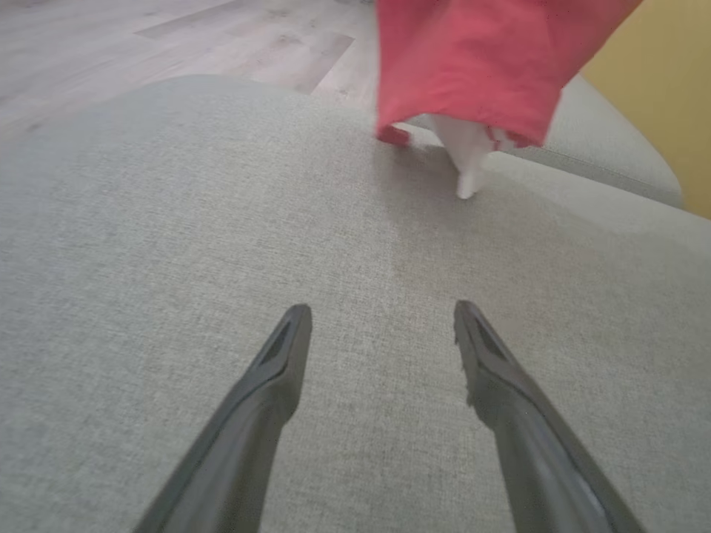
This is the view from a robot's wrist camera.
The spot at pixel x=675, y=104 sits 27.5 in from the camera.
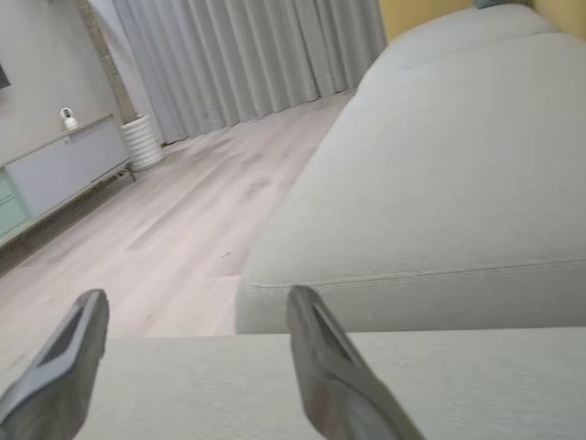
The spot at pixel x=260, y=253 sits 23.6 in from the camera.
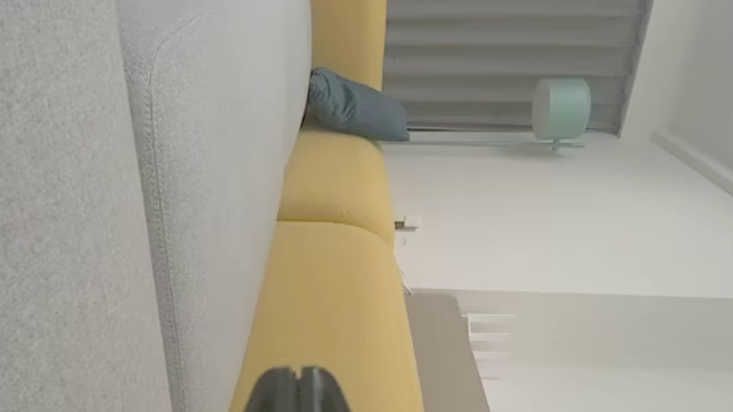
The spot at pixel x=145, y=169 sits 23.3 in from the camera.
